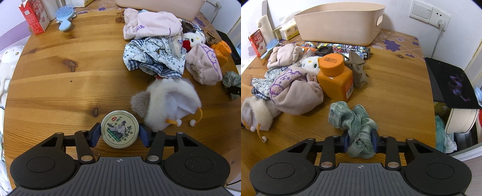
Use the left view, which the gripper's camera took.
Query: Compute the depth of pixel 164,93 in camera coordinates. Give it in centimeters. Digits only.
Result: 15.4
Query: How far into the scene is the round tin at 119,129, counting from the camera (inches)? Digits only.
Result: 5.1
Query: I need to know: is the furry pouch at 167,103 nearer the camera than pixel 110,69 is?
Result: Yes
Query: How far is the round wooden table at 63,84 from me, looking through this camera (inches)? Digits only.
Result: 8.1
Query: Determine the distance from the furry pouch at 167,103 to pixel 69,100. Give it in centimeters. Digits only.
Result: 16.9
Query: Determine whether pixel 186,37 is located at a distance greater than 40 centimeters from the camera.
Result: No
